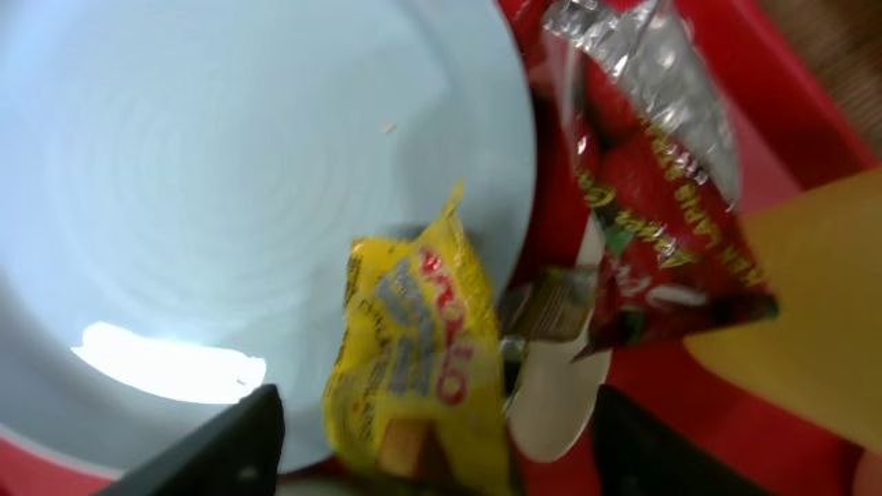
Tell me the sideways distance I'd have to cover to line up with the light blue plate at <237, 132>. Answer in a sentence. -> Centering the tool tip on the light blue plate calls for a sideways translation of 65 mm to the left.
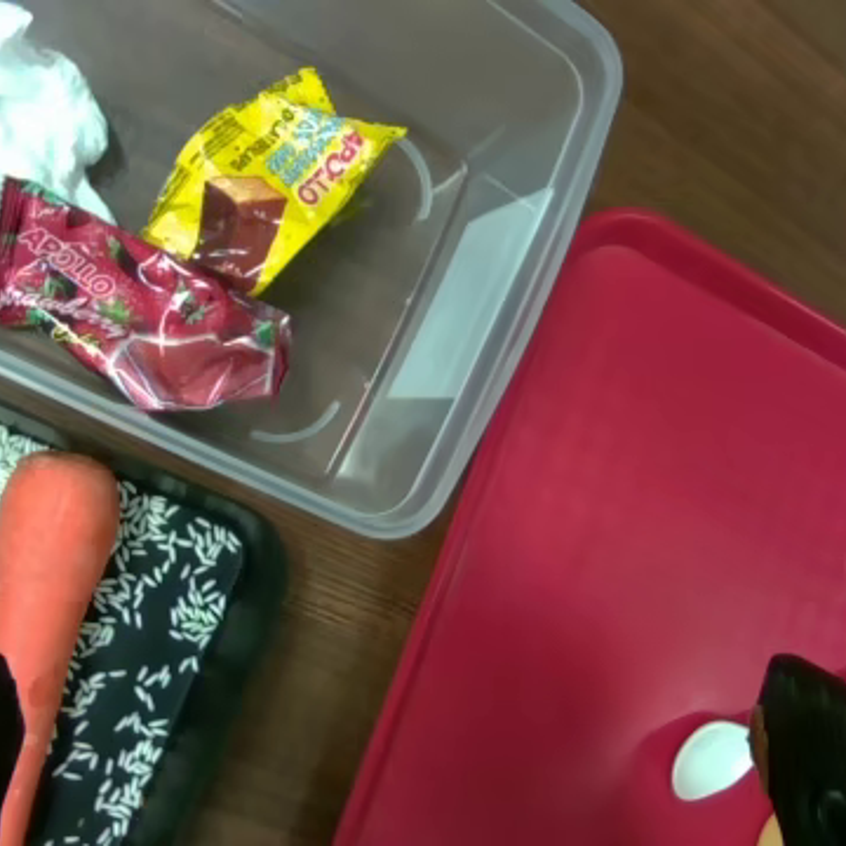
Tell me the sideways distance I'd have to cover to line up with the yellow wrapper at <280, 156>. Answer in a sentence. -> Centering the tool tip on the yellow wrapper at <280, 156> calls for a sideways translation of 41 mm to the left.
